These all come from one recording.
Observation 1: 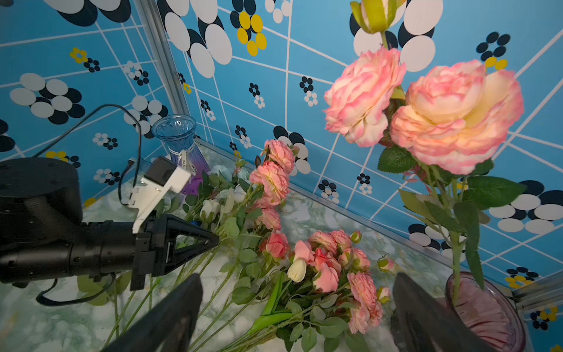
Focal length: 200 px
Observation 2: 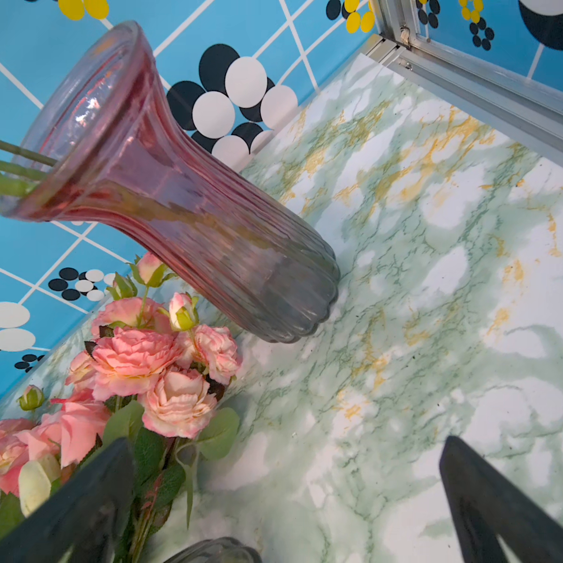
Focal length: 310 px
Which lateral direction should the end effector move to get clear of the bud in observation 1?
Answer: left
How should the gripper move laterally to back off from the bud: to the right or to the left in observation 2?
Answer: right
